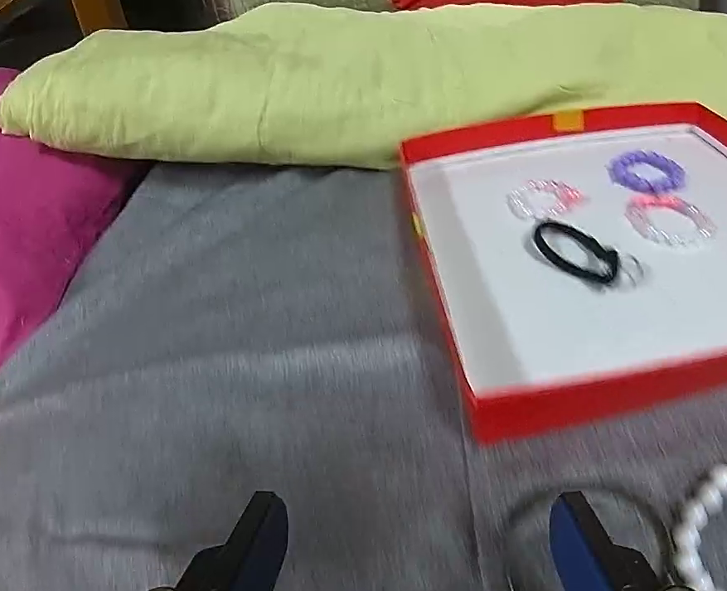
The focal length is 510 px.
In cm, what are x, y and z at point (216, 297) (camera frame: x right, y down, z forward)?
(-9.6, 0.0, 32.3)

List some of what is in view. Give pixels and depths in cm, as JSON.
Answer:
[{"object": "grey bed", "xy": [267, 365], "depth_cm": 26.1}, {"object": "red box", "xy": [665, 374], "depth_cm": 16.7}]

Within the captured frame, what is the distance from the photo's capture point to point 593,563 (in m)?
0.078

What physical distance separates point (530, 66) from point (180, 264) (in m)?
0.327

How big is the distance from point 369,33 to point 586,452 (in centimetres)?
42.7

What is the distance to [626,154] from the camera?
0.334m

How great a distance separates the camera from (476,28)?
0.439 meters

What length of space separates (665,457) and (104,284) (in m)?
0.396

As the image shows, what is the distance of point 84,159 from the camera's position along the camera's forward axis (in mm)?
438

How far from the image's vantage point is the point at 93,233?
450 mm

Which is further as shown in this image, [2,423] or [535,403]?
[2,423]

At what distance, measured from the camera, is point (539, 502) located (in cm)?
16.7

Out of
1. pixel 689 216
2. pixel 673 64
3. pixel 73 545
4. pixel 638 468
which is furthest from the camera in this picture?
pixel 673 64

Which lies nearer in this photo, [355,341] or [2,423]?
[355,341]

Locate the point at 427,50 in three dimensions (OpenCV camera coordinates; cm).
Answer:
(5.2, -22.4, 42.0)

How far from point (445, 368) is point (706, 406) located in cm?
12.1

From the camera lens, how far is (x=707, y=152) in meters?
0.334

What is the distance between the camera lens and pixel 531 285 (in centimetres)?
25.5
